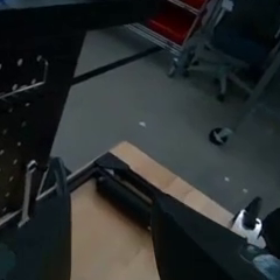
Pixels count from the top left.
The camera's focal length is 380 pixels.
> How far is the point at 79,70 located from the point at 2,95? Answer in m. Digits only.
2.64
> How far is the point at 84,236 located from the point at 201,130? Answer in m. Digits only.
2.35
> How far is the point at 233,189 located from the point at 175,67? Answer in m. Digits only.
1.53
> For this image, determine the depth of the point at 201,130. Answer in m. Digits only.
2.93
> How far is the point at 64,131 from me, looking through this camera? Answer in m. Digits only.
2.26
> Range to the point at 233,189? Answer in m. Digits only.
2.45
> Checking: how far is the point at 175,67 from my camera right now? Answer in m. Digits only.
3.60
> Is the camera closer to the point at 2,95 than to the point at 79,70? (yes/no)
Yes
